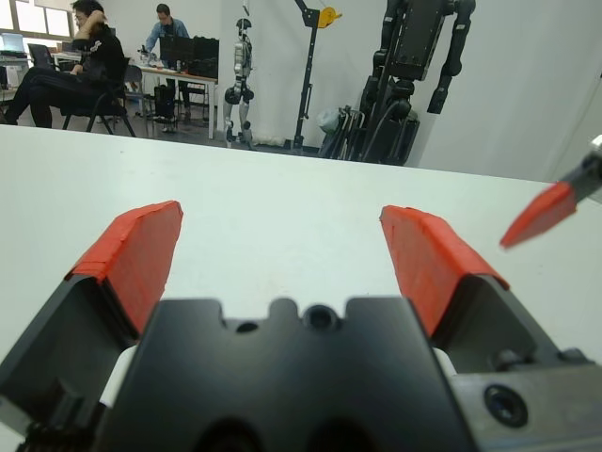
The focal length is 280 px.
| lens-to-point (333, 250) distance | 0.32 m |
| camera distance point (558, 150) minus point (481, 32) | 0.43 m |
| 3D distance between point (300, 32) and point (352, 61) | 0.73 m |
| depth gap point (501, 160) vs point (471, 62) | 0.41 m |
| spatial distance point (333, 250) to point (481, 32) | 3.45 m |
| straight-line distance point (501, 160) to point (558, 150) | 0.59 m |
